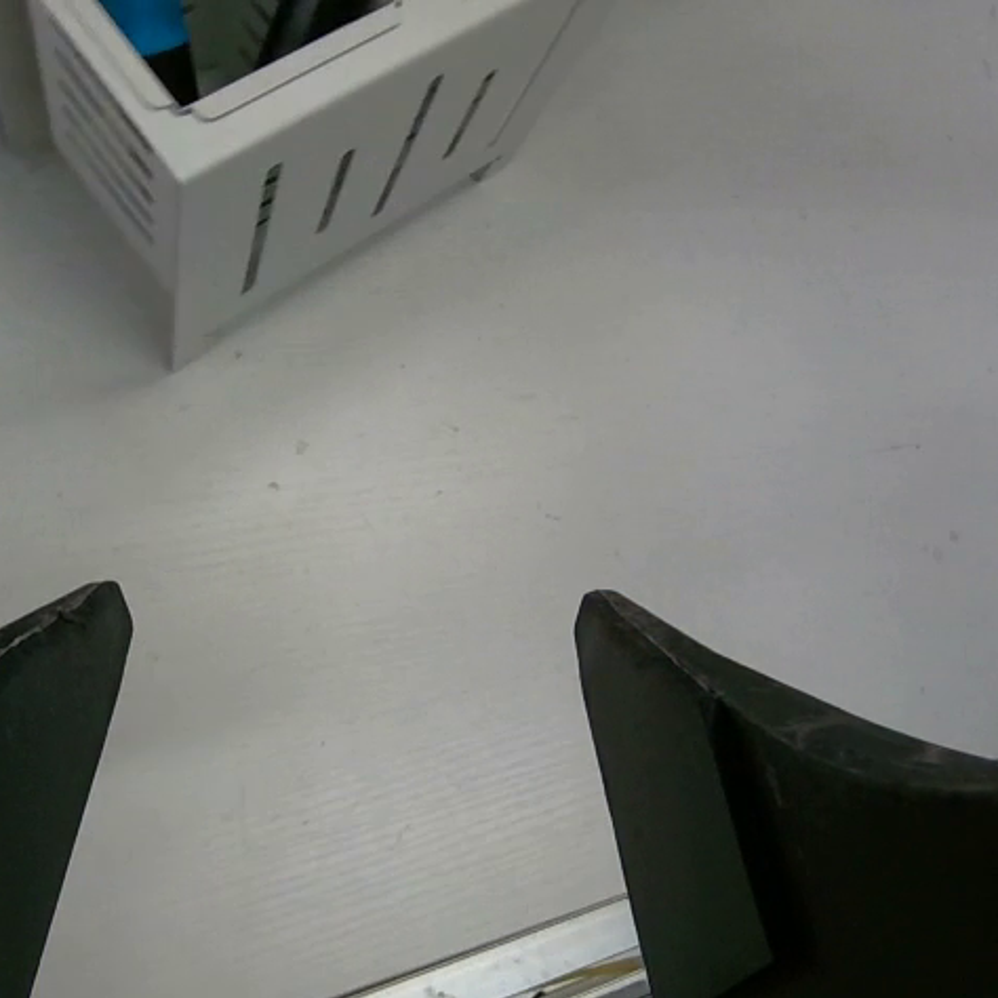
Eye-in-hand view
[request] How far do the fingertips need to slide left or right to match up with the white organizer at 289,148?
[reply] Left 2.0 cm.
